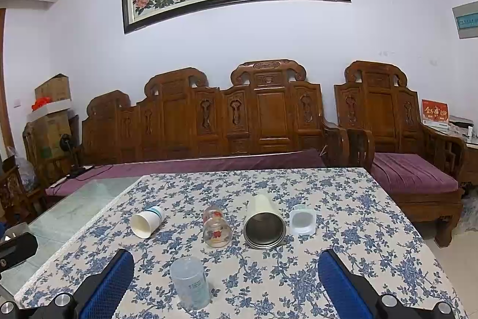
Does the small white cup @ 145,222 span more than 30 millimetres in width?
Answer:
yes
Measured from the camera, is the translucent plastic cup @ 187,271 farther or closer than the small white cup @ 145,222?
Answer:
closer
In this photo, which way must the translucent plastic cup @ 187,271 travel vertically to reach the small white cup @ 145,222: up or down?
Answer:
up
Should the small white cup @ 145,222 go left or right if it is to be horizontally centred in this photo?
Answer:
right
